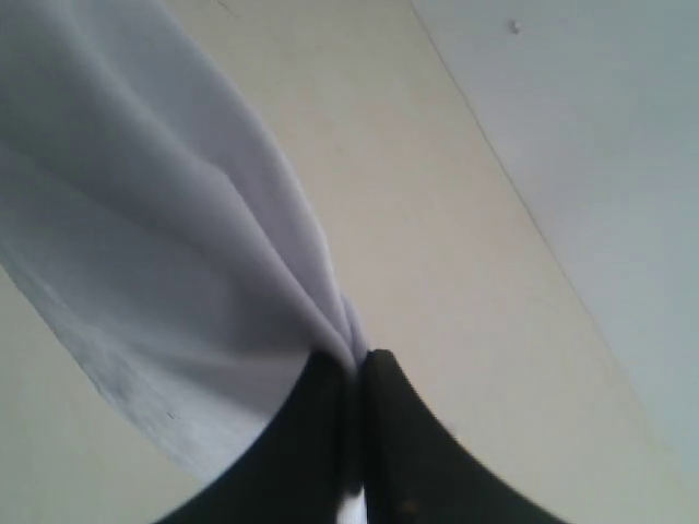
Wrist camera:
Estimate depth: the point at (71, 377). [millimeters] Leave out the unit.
407
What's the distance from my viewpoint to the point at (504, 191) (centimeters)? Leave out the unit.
76.2
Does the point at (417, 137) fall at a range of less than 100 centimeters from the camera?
yes
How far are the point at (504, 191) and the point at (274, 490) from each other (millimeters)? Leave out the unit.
739
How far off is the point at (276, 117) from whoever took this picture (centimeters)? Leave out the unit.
61.4
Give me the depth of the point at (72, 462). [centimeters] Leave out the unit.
38.4
